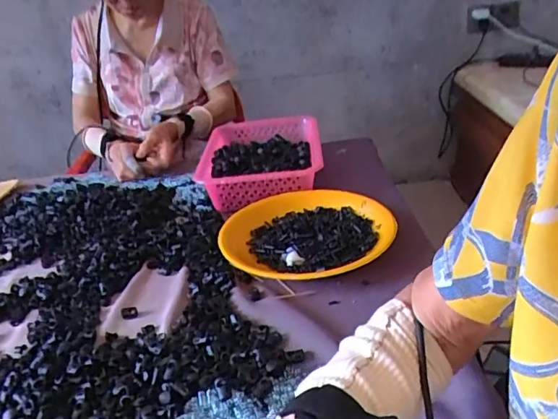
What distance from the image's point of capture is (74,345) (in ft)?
1.819

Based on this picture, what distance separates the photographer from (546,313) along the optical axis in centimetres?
26.6

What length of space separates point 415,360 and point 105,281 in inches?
18.81

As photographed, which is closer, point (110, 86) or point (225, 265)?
point (225, 265)

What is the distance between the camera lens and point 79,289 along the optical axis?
0.665 metres

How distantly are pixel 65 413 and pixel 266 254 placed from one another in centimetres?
31.8

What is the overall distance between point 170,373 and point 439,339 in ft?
0.868

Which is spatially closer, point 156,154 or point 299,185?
point 299,185

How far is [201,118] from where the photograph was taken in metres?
1.131

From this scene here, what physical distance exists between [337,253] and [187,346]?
240mm

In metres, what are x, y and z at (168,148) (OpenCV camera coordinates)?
(-0.238, -0.131, 1.043)

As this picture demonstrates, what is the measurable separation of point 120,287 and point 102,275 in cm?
4.1

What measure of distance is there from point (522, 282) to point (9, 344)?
1.918ft

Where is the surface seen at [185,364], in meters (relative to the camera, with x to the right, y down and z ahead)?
(-0.094, 0.155, 0.488)

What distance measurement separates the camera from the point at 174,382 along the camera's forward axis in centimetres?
47.1

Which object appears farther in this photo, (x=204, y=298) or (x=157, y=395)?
(x=204, y=298)

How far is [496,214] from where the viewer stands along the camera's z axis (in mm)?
286

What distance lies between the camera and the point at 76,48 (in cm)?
111.7

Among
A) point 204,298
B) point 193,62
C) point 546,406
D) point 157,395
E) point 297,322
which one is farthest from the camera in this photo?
point 193,62

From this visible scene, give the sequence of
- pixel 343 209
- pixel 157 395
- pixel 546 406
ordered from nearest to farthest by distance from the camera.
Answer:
pixel 546 406 < pixel 157 395 < pixel 343 209

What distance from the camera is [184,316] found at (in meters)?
0.592

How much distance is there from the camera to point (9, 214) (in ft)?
3.012

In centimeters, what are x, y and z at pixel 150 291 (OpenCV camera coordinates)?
(-17.4, 11.1, 66.1)
